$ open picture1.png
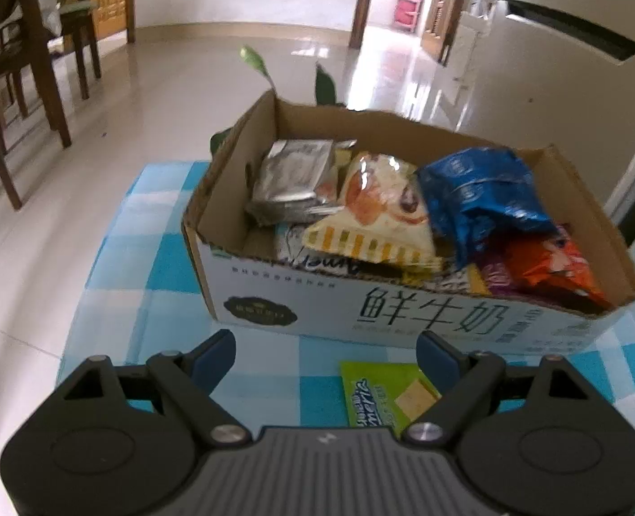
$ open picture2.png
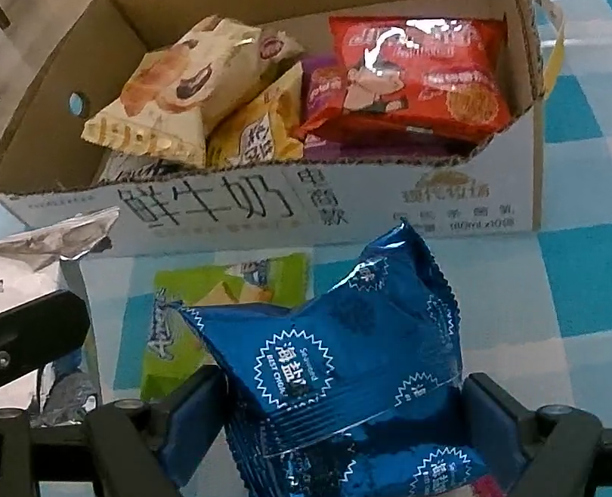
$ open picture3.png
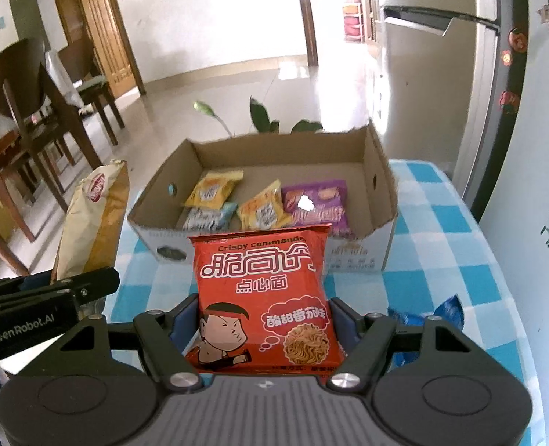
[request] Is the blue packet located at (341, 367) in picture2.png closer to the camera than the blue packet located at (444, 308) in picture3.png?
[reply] Yep
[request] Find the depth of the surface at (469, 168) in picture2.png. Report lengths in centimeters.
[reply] About 21.1 cm
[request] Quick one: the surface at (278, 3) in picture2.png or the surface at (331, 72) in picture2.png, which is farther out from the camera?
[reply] The surface at (278, 3) in picture2.png
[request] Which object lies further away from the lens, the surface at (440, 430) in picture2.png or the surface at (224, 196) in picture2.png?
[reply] The surface at (224, 196) in picture2.png
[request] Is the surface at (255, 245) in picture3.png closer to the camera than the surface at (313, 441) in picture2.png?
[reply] Nope
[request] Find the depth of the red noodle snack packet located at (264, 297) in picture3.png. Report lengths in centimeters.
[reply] About 12.6 cm
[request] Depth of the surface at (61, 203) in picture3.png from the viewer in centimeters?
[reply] About 82.6 cm
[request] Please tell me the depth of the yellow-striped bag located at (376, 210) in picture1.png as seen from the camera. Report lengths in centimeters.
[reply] About 19.3 cm
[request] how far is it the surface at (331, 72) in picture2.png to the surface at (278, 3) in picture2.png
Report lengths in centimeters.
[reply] About 11.0 cm
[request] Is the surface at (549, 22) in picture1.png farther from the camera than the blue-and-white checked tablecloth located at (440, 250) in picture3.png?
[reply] Yep
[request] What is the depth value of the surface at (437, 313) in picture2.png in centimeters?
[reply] About 13.7 cm
